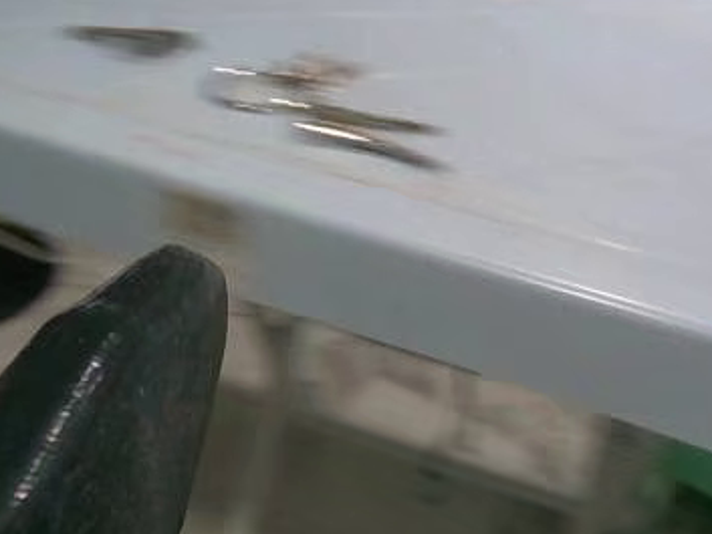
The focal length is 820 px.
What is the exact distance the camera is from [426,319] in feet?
0.892

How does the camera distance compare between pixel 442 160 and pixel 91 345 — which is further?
pixel 442 160

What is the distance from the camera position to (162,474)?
0.080 m

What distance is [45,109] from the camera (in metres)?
0.335

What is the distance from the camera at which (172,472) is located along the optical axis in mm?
84

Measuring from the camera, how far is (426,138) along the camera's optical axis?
1.107 ft

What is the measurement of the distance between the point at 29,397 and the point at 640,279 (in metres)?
0.223

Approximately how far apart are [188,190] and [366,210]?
2.55 inches

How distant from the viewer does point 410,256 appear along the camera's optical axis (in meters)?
0.268

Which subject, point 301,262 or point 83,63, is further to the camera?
point 83,63

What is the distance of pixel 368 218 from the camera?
0.277 meters

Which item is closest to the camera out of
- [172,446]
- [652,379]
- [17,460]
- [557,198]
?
[17,460]

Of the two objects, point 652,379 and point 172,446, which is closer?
point 172,446

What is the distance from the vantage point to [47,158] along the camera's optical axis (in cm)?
32.1

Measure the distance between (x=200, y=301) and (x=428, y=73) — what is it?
336 millimetres

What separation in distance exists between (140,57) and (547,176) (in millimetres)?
206

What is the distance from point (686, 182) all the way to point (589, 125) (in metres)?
0.059

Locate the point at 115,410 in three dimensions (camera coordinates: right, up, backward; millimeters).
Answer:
(-20, -12, -70)

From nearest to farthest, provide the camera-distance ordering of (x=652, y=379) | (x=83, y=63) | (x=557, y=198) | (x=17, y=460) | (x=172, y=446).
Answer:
(x=17, y=460)
(x=172, y=446)
(x=652, y=379)
(x=557, y=198)
(x=83, y=63)

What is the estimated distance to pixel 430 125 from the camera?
34.8 cm

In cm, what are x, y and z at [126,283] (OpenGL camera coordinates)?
(-2.3, -0.1, -8.6)

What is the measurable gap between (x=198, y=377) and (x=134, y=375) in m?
0.019

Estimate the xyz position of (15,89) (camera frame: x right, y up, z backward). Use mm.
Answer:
(-141, 74, -351)
